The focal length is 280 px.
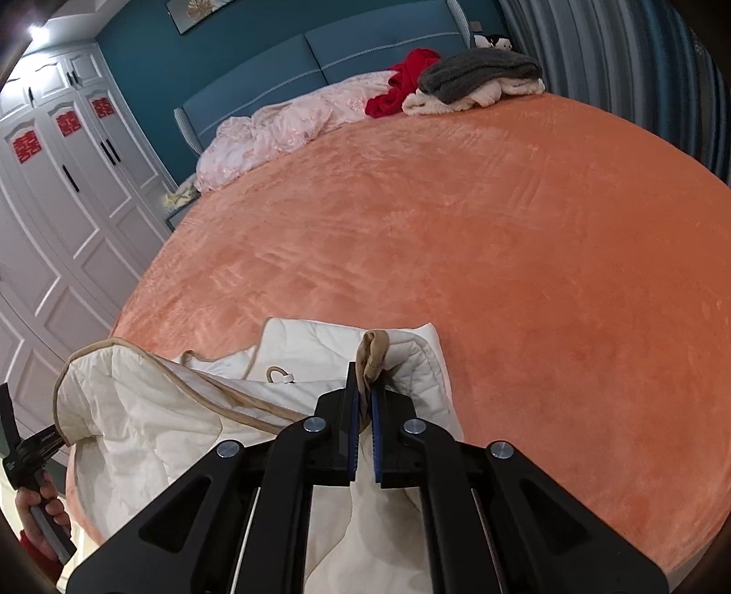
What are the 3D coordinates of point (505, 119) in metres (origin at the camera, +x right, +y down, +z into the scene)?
(0.384, -0.488, 0.590)

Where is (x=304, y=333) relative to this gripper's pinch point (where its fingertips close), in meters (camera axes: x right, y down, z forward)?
(-0.067, 0.003, 0.167)

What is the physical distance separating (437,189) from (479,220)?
12.0 cm

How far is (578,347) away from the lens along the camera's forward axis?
18.3 centimetres

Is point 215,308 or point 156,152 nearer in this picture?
point 215,308

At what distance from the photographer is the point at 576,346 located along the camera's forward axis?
184 mm

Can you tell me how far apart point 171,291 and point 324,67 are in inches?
58.18

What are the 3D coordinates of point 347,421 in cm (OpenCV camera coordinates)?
(-0.6, 4.0, 8.3)

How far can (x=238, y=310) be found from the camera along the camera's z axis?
404 mm

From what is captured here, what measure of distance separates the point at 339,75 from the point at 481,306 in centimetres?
163.7

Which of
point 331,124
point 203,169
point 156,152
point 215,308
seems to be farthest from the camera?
point 156,152

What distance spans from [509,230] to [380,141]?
581 millimetres

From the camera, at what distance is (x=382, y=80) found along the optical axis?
1024mm

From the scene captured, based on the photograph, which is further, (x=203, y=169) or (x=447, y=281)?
(x=203, y=169)

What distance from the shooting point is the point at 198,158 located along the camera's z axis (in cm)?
150.2

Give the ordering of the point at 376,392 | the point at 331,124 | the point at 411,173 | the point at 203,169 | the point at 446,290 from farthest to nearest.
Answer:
1. the point at 203,169
2. the point at 331,124
3. the point at 411,173
4. the point at 446,290
5. the point at 376,392

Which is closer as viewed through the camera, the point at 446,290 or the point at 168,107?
the point at 446,290

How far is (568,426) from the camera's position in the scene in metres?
0.148

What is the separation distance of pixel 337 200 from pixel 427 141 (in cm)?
29.8

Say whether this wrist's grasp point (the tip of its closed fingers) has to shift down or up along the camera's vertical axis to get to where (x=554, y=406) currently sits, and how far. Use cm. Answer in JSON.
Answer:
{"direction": "down", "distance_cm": 4.5}

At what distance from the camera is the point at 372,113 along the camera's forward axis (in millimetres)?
1013

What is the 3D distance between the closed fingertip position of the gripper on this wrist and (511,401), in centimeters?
12.8

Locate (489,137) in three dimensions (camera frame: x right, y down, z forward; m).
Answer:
(0.284, -0.364, 0.525)

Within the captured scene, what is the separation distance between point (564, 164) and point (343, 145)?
680 millimetres

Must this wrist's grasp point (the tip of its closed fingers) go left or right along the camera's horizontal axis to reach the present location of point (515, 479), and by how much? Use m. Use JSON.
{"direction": "right", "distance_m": 0.036}

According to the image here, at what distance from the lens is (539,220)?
30.0 cm

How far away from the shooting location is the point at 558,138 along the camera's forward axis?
432 millimetres
